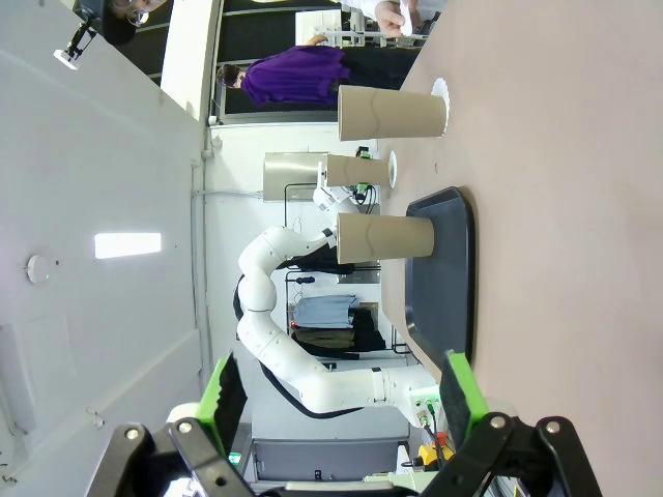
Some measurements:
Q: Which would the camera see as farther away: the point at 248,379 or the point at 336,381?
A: point at 248,379
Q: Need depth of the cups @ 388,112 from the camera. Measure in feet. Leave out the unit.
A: 1.6
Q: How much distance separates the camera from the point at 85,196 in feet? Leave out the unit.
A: 6.8
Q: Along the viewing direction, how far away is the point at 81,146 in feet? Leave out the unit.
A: 6.4
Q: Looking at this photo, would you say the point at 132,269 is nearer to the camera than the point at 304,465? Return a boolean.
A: true
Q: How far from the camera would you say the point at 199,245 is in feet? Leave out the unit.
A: 13.6
